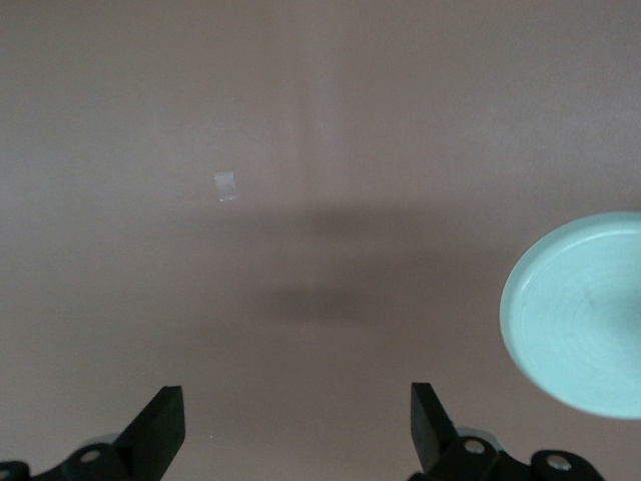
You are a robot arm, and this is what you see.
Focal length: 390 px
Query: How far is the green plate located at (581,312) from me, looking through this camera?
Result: 12.4 inches
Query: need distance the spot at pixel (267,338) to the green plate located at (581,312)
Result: 12.0 inches
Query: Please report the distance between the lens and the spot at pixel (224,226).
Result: 16.9 inches
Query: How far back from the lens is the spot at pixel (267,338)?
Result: 17.2 inches
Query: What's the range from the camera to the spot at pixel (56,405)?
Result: 22.6 inches
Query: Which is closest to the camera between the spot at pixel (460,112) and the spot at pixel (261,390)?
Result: The spot at pixel (460,112)
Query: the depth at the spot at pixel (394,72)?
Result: 13.7 inches
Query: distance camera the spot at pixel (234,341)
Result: 17.8 inches
